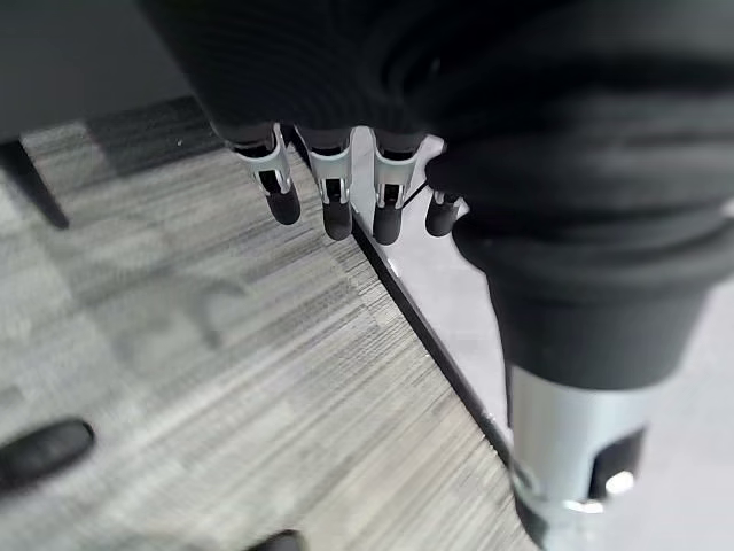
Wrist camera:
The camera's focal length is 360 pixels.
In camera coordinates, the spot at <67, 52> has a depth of 265 mm.
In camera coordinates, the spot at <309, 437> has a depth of 648 mm.
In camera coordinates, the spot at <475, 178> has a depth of 68 mm.
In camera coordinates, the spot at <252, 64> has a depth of 70 mm.
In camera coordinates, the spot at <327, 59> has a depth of 67 mm.
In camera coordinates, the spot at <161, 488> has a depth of 530 mm.
